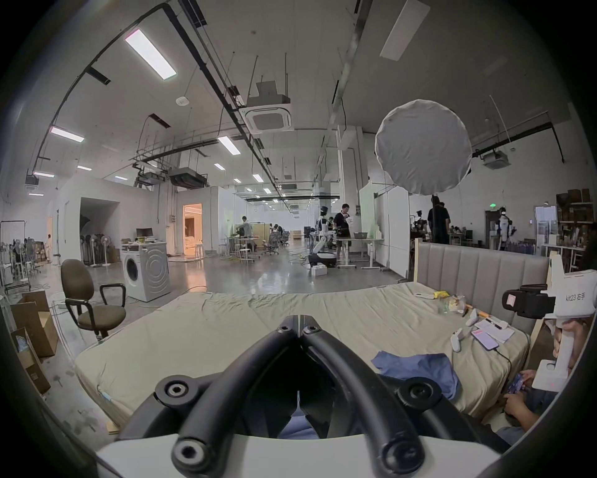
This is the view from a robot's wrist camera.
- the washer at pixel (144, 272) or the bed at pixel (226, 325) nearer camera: bed
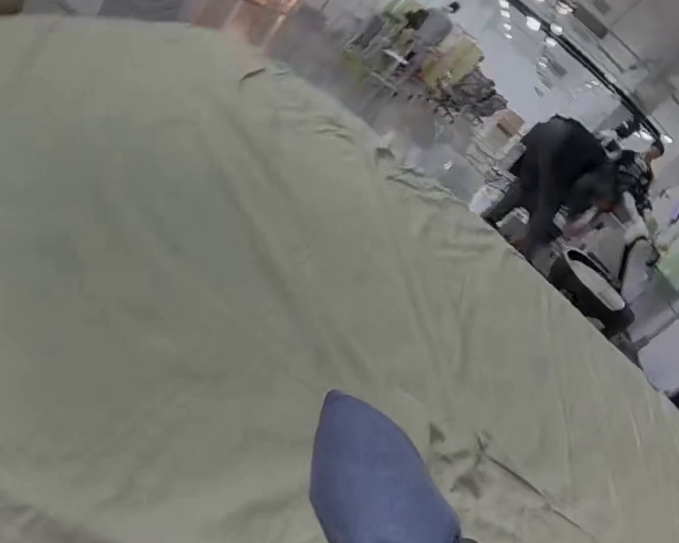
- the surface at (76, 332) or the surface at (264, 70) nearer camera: surface at (76, 332)
